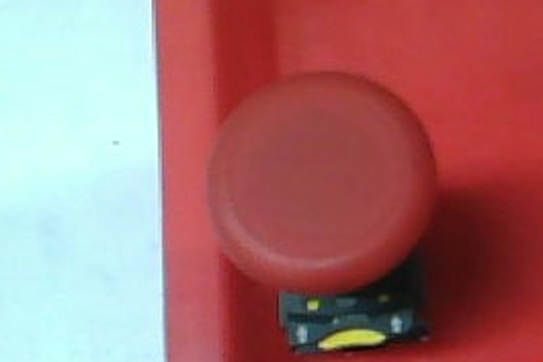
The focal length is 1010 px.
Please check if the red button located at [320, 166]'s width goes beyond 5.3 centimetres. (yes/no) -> No.
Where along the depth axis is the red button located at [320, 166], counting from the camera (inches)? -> 6.5 inches.
